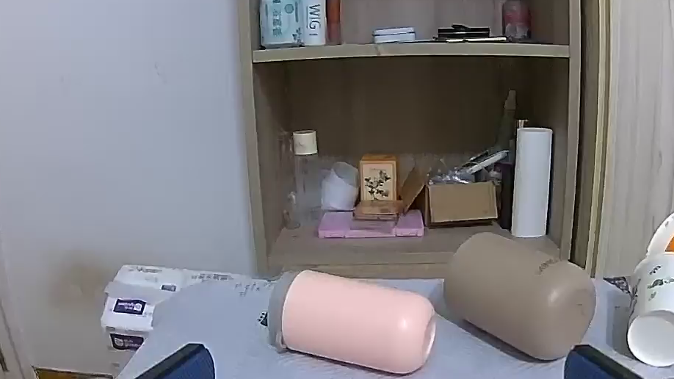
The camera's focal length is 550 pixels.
- Sweeping your eyes right to left across the picture, which one do you see second, the pink cup at column 325, row 316 or the white paper cup at column 672, row 289?
A: the pink cup B: the white paper cup
- A
- To make space for a caption beside the pink cup at column 325, row 316, away from the white paper cup at column 672, row 289, should the image be padded on the left or right edge?
A: left B: right
- A
